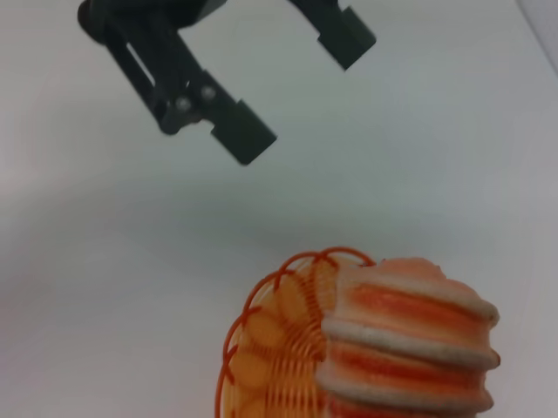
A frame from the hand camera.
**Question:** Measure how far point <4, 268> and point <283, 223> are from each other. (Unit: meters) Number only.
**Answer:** 0.173

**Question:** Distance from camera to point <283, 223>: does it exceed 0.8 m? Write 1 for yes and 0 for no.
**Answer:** 0

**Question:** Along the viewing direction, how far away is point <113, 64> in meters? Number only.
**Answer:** 0.397

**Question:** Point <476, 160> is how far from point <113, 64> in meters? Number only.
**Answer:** 0.281

